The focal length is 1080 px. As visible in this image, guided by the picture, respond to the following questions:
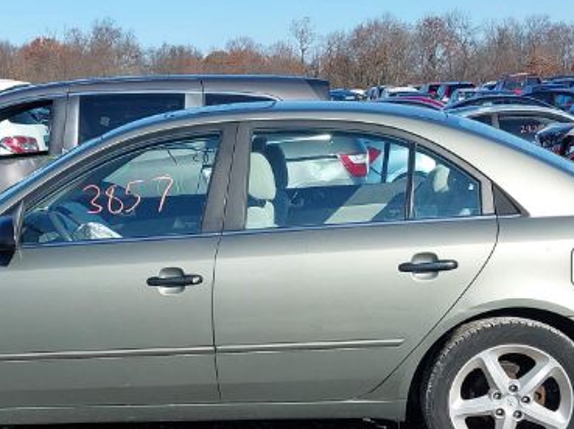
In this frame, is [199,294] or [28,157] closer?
[199,294]

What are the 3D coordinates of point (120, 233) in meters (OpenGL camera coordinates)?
(-0.77, -0.09, -5.02)

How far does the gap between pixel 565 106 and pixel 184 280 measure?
23791mm

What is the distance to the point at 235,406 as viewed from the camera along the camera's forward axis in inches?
194

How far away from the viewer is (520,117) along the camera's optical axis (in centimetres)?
1559

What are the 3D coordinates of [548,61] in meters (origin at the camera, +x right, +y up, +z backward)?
(16.30, 9.48, -70.10)

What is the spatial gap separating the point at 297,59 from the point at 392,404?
55.6 m

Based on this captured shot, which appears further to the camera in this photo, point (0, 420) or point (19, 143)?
point (19, 143)

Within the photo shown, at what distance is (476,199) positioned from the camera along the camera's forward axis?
16.3 feet

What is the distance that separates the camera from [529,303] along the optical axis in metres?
4.79

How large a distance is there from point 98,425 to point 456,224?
2200mm

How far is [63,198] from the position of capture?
16.6ft

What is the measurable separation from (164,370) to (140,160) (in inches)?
39.7

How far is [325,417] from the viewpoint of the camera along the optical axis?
4.97 metres

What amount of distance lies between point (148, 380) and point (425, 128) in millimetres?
1709

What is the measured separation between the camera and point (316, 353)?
481cm

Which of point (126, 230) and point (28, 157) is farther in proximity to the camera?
point (28, 157)

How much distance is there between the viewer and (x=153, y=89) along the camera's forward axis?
8.98 metres

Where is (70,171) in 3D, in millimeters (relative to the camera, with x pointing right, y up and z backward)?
(-1004, 198, -5033)

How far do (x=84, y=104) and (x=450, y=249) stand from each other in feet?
15.9

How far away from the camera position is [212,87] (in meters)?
8.93
